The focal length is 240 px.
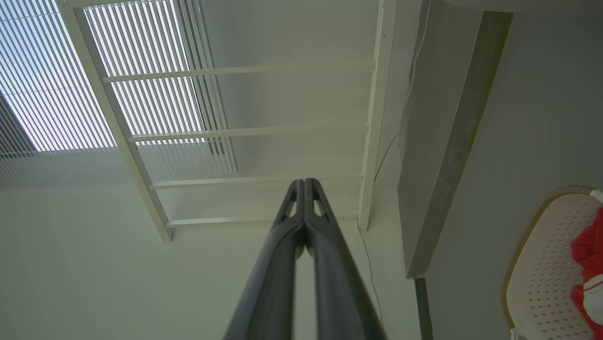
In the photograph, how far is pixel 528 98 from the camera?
1.574 feet

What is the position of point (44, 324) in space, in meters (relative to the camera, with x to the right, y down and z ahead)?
(-1.066, 0.639, 0.905)

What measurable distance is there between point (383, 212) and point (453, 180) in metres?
0.361

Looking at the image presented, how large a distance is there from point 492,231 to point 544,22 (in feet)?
1.548

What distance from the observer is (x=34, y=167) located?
1.077 metres

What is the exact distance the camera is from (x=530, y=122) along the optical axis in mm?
479

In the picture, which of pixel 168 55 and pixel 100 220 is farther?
pixel 100 220

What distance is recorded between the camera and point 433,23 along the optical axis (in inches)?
27.15

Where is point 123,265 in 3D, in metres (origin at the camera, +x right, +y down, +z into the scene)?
(-0.749, 0.404, 0.976)

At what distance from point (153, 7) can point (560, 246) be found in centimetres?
106.1

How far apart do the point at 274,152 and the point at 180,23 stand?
56.8 cm

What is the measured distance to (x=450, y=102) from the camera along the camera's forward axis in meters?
0.639

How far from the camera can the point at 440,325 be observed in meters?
0.867

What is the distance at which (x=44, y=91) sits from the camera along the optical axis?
0.923m

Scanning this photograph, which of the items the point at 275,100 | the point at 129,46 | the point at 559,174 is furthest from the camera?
the point at 275,100

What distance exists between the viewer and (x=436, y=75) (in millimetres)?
694

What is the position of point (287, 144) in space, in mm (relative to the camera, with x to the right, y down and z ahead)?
(-61, -110, 1049)

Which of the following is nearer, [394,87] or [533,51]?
[533,51]

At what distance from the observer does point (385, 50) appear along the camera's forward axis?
2.135 feet

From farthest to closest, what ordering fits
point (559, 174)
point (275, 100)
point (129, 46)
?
point (275, 100) > point (129, 46) > point (559, 174)

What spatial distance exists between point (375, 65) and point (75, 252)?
4.601ft

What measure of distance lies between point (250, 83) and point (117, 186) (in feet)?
2.584

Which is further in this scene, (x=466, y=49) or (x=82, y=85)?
(x=82, y=85)
